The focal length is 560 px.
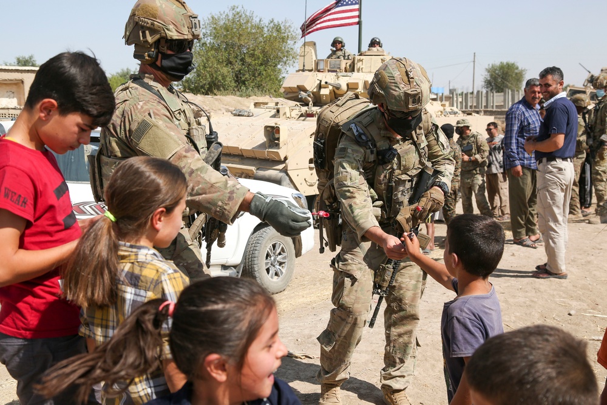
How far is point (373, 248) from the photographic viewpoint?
12.7 ft

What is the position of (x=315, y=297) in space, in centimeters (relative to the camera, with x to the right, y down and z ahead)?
(14, 113, 671)

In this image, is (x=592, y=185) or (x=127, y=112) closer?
(x=127, y=112)

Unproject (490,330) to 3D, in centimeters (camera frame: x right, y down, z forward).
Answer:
(80, 55, 242)

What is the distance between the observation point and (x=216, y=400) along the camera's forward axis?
1.68 m

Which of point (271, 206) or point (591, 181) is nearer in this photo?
point (271, 206)

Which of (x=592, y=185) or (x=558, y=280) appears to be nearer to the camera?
(x=558, y=280)

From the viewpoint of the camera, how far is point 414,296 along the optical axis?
3859mm

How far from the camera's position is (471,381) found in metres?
1.55

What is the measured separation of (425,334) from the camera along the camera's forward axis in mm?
5102

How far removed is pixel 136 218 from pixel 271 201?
856 mm

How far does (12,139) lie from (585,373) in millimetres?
2113

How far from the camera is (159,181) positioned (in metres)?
1.99

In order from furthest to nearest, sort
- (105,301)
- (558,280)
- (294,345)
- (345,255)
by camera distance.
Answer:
(558,280), (294,345), (345,255), (105,301)

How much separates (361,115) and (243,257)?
3029mm

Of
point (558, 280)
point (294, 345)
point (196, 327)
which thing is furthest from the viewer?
point (558, 280)

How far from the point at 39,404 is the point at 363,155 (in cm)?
237

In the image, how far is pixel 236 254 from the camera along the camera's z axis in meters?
6.32

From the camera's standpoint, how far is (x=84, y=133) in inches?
89.9

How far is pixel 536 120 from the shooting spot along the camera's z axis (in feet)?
27.2

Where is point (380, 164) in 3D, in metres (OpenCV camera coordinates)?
(0.53, -0.26, 3.89)

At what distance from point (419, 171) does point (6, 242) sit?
2.76 m

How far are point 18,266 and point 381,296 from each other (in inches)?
94.7
